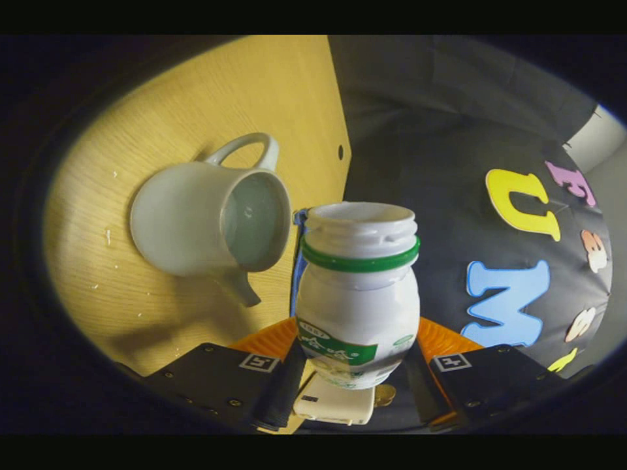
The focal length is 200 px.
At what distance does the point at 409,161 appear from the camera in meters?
0.506

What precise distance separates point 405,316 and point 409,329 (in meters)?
0.012

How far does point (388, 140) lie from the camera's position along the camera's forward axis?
0.504 metres

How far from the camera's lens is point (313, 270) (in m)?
0.081

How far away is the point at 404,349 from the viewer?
8.2cm

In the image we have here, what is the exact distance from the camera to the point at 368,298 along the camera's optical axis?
7.2 centimetres

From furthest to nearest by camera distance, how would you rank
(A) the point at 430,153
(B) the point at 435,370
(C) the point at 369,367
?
(A) the point at 430,153, (C) the point at 369,367, (B) the point at 435,370

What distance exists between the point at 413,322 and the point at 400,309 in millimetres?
17

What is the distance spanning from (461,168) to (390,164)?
0.780 ft

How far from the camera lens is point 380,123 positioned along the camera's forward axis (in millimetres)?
493

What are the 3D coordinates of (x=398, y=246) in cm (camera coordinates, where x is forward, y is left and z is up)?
(6.9, -3.1, -0.4)

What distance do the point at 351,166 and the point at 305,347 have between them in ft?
1.892

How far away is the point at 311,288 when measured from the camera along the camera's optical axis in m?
0.082

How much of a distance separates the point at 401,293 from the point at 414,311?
1.7cm

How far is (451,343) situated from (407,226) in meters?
0.081

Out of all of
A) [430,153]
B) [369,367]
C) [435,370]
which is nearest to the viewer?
[435,370]

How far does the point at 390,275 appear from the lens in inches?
2.77

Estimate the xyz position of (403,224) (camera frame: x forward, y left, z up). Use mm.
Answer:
(68, -33, 5)

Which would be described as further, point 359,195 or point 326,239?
point 359,195

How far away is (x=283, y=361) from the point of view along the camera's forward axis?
2.96 inches

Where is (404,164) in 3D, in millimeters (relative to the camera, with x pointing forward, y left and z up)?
(513, -263, 251)

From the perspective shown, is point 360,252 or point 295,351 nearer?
point 360,252
